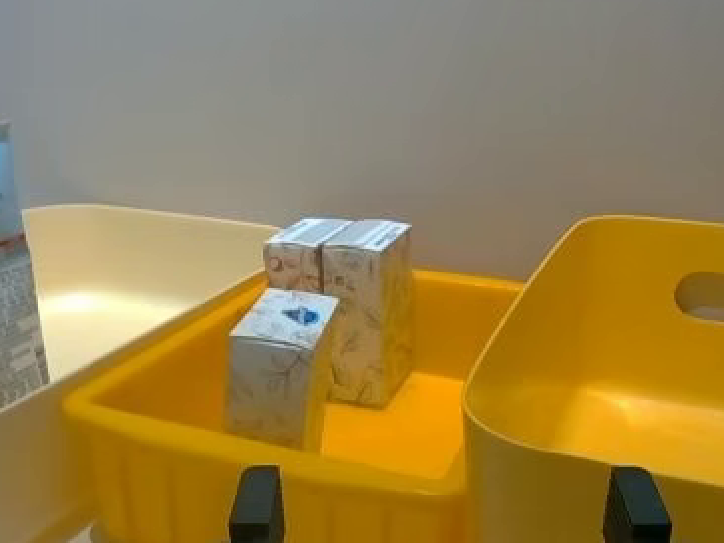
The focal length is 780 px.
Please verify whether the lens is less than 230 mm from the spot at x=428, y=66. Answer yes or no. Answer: No.
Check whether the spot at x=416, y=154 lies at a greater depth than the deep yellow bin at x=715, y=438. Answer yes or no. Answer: Yes.
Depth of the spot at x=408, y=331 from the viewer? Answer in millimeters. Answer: 499 mm.
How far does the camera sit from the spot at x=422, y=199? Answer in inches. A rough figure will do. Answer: 21 in.
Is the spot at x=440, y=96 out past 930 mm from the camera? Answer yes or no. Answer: No.
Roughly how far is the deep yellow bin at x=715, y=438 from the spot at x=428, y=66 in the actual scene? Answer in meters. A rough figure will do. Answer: 0.28 m.
